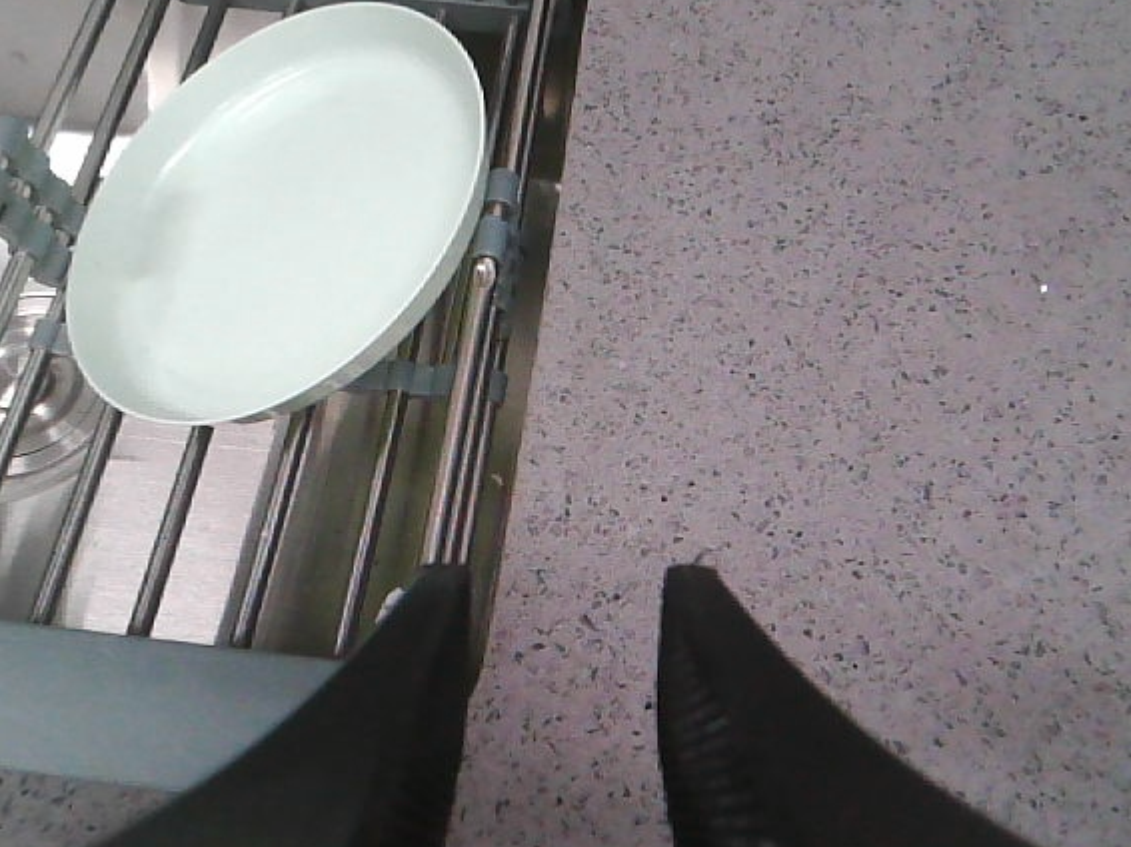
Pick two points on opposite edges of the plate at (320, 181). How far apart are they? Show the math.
Real size ≈ 17.8 cm
Edge pixels: (104, 398), (459, 43)
Size in the image = √((459 − 104)² + (398 − 43)²) = 502 px
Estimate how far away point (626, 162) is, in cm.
34.7
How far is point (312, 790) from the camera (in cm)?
7.0
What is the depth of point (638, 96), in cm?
35.9
